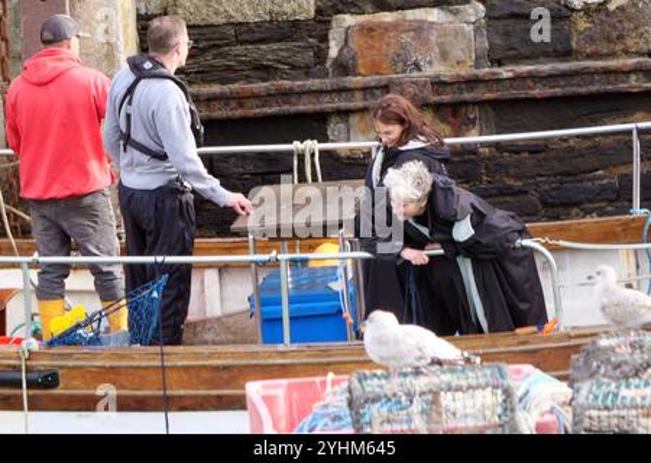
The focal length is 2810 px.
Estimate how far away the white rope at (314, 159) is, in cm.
1416.7
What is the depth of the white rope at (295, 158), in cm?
1407.0
